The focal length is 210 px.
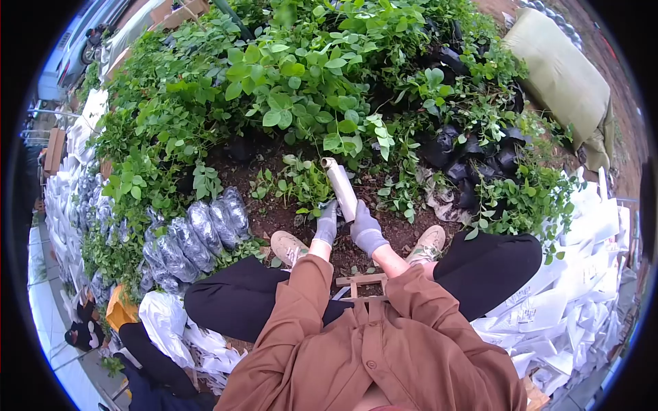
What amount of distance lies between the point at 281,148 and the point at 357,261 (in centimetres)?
49.6

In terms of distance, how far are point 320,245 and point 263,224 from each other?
322mm

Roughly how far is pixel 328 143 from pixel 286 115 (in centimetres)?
11.6

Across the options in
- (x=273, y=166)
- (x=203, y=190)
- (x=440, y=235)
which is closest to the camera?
(x=203, y=190)

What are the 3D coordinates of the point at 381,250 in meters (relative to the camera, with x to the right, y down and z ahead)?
(0.105, 0.087, 0.463)

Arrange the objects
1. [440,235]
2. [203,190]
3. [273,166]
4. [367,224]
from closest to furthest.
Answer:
[367,224], [203,190], [440,235], [273,166]

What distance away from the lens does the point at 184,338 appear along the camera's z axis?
2.514 feet

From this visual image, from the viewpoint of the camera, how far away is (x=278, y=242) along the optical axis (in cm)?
69.5

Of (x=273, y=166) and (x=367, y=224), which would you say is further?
(x=273, y=166)

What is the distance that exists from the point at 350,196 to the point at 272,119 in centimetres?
27.7

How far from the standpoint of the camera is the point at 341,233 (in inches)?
27.95

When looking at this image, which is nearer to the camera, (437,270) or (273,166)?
(437,270)

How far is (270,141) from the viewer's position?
2.457 ft

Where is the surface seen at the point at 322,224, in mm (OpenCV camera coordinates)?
(-31, 32, 549)

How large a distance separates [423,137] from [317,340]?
69.6 centimetres

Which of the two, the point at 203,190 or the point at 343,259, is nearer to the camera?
the point at 203,190

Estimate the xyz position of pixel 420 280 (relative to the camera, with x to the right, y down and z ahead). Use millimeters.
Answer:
(173, 138, 384)

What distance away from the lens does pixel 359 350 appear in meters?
0.228

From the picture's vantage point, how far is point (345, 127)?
458 mm

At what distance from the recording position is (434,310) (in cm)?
33.1

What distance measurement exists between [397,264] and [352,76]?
51.9 cm

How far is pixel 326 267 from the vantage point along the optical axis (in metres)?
0.454

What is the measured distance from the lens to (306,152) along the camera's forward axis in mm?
748
